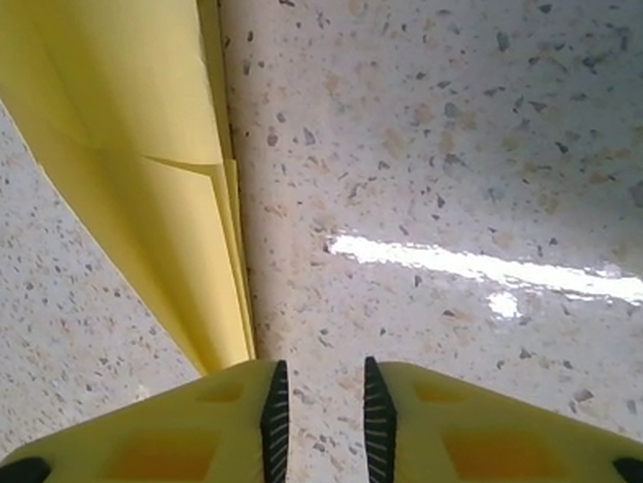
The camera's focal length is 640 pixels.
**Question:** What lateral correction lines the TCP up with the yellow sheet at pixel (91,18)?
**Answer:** Maybe 57mm to the left.

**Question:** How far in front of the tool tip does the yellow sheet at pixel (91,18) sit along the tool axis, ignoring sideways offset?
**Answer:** Approximately 85mm.

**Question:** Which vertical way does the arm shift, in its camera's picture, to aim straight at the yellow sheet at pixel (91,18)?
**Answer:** Up, in its own frame.

